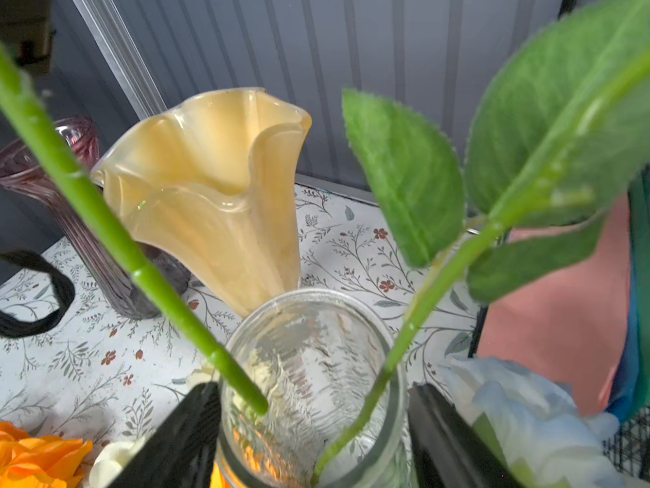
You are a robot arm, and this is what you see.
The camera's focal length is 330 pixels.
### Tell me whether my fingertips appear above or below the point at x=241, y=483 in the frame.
Above.

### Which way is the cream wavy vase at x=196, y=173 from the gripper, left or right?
Left.

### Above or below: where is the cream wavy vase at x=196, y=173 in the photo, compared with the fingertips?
Above.

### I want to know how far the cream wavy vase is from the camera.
0.272 metres.

